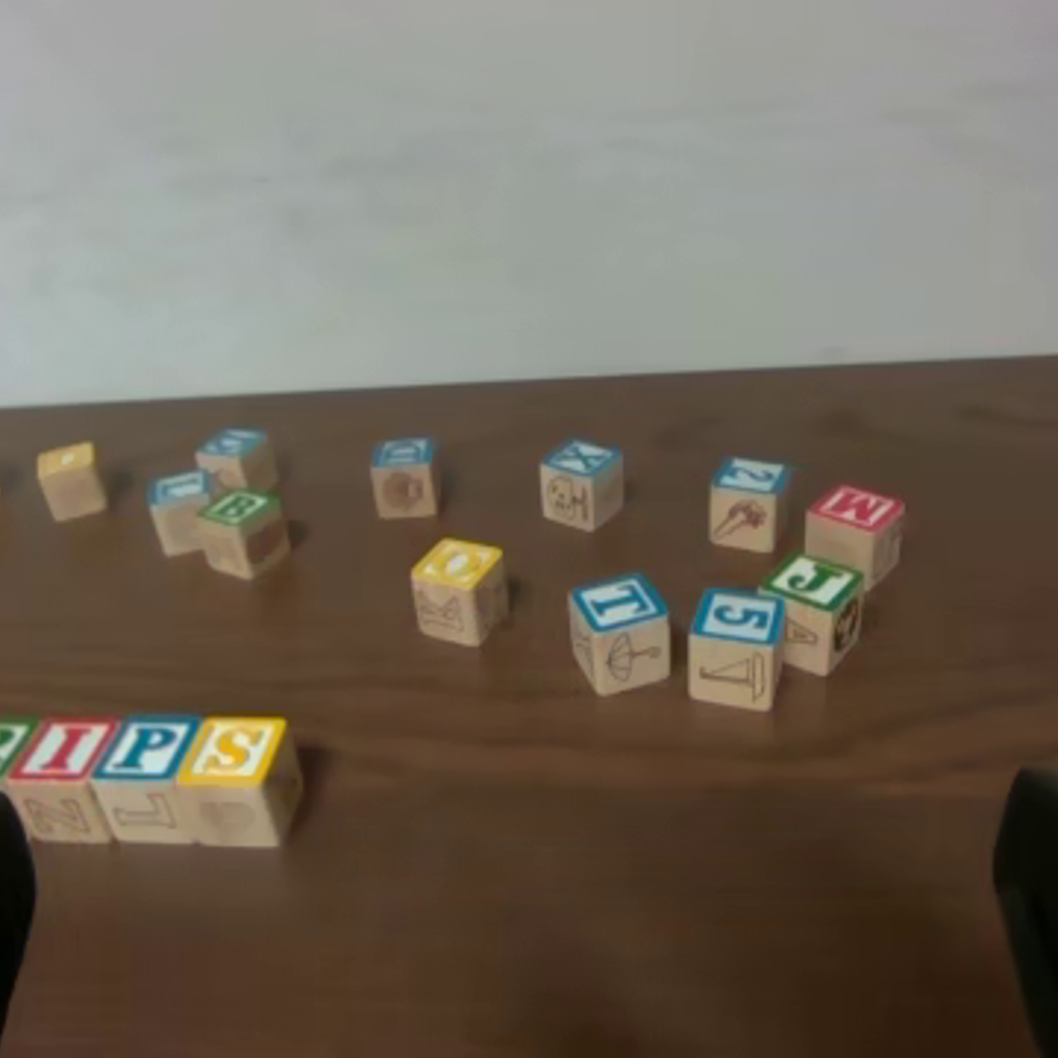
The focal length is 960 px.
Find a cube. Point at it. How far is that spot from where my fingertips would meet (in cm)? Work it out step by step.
Where the fingertips would meet: pixel (490, 874), depth ≈ 9.5 cm
Cube: pixel (615, 627), depth ≈ 34.8 cm
Ahead = object depth - fingertip depth = 34.8 - 9.5 = 25.3 cm
Right of the fingertips ≈ 4.5 cm
Down from the fingertips ≈ 0.3 cm
Distance = sqrt(ahead^2 + right^2 + down^2) = sqrt(25.3^2 + 4.5^2 + 0.3^2) = 25.7 cm
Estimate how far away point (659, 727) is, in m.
0.346
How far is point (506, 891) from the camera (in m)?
0.293
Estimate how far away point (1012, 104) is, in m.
0.514
